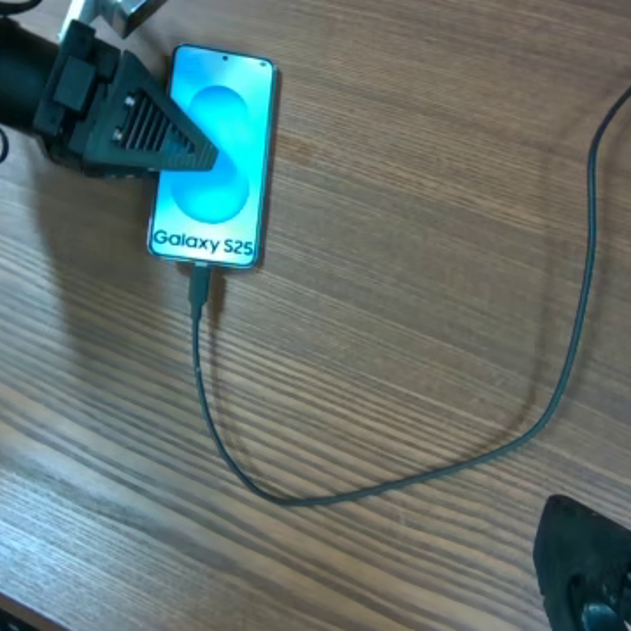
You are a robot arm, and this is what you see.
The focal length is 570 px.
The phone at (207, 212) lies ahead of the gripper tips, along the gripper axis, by 11 inches.
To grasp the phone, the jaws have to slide left.
